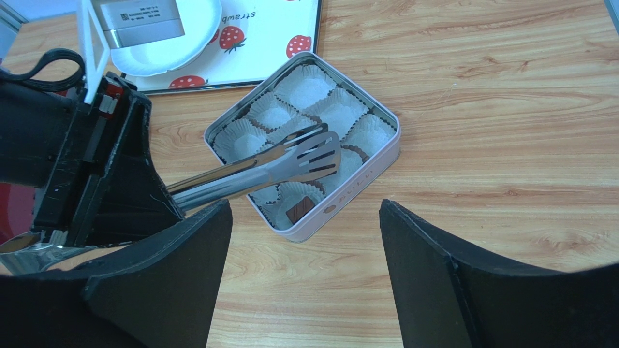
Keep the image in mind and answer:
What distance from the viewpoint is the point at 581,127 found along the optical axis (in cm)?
34.5

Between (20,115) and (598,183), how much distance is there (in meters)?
0.478

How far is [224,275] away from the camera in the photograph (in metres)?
0.379

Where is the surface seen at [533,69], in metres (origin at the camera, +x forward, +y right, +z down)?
(0.384, 0.285, -0.129)

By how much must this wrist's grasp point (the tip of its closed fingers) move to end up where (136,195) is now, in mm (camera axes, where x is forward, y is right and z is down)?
(53, -109, -3)

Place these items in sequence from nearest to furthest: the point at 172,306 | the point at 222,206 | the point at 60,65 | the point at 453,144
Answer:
the point at 172,306 < the point at 222,206 < the point at 453,144 < the point at 60,65

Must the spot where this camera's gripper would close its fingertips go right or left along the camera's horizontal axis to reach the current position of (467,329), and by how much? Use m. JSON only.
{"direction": "right", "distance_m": 0.035}

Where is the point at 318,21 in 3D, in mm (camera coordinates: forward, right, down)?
(488, 22, -237)

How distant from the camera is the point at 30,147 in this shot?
0.527 ft

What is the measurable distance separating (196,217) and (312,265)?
259mm

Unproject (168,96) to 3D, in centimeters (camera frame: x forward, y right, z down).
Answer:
(52.3, -23.1, -12.9)

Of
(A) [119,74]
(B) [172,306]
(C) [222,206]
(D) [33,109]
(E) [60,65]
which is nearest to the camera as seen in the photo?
(B) [172,306]

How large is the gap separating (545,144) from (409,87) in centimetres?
16.9

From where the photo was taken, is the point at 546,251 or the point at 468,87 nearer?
the point at 546,251

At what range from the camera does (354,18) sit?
0.490 metres

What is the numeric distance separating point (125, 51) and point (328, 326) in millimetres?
551

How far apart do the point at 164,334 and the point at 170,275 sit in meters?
0.015

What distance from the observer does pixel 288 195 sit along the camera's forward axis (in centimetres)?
37.0

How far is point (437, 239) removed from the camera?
0.092 meters

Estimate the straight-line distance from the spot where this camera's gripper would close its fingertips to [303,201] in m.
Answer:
0.217

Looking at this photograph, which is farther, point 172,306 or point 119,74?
point 119,74

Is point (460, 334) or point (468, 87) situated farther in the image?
point (468, 87)

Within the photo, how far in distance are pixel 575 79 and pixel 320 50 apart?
329 mm

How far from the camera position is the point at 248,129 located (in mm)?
429

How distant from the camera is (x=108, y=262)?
79mm

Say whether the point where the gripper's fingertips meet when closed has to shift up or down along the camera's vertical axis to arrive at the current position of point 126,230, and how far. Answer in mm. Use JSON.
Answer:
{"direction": "down", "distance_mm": 22}

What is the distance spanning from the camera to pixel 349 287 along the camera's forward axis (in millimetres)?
339
